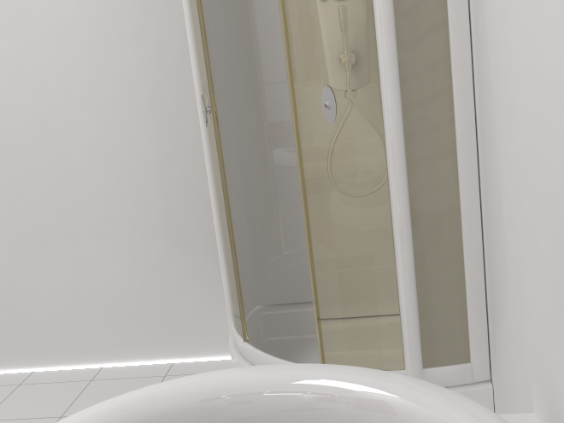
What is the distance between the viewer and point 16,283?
3.37 metres

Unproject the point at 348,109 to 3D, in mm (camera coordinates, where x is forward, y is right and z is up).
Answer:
(2141, 186, 285)

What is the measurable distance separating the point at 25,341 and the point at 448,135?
2237 millimetres

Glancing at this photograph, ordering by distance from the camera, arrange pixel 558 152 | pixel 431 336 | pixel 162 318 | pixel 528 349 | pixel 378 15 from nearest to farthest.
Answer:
1. pixel 558 152
2. pixel 528 349
3. pixel 378 15
4. pixel 431 336
5. pixel 162 318

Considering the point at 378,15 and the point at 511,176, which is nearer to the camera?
the point at 511,176

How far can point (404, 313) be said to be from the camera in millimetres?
2222

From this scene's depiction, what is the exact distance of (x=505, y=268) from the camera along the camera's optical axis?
1.81 metres

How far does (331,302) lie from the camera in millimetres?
2291

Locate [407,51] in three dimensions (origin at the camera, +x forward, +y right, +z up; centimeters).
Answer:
(209, 34, 44)

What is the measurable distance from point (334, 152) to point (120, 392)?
154 cm

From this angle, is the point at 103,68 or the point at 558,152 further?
the point at 103,68

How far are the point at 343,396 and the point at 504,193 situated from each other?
2.04 feet

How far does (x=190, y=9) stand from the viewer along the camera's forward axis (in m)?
2.58

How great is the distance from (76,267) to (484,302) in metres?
1.85

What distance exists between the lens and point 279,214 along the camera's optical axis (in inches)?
123

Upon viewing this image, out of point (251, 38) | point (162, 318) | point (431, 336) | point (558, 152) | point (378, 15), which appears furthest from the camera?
point (162, 318)

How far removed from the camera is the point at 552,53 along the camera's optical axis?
1.15m

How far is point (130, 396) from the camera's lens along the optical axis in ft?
4.92

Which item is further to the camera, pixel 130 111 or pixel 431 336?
pixel 130 111

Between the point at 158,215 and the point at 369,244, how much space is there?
128cm

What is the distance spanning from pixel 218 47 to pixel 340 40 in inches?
38.5

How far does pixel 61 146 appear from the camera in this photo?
3.21 m

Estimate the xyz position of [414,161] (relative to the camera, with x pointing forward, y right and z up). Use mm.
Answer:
(2149, 373, 142)
